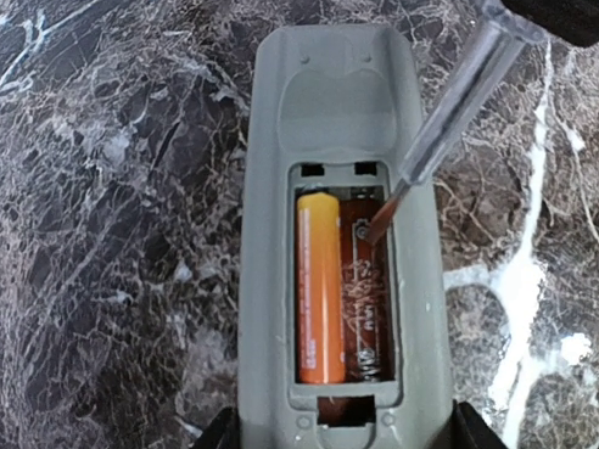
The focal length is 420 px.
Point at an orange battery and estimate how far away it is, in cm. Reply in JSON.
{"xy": [319, 303], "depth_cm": 8.8}
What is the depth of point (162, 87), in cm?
13.6
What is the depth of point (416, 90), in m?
0.111
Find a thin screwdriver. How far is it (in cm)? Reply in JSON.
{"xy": [503, 33], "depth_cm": 5.3}
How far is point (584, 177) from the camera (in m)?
0.123
